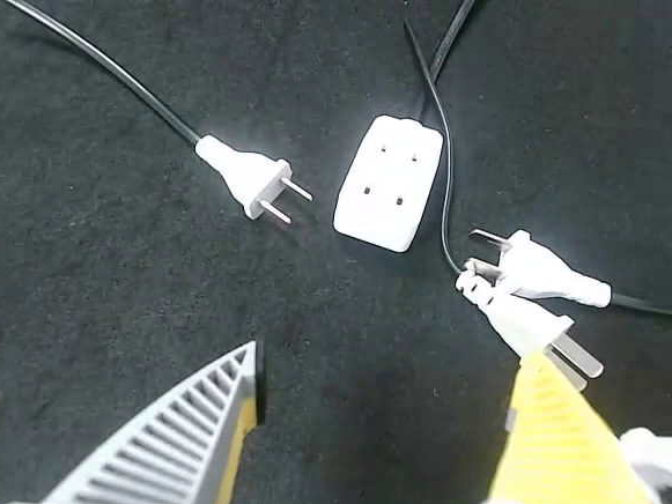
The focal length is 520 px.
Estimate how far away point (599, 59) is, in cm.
23.4
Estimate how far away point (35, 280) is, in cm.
19.7
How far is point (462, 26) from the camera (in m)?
0.241
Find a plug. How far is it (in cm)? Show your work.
Pixel: (257, 179)
Edges: (231, 192), (271, 160)
Apparent size = √((271 - 231)² + (192 - 160)²) = 51 px
True size ≈ 2.0 cm
Distance from the camera = focal length × true size / apparent size = 520 × 2.0 / 51 = 20.4 cm
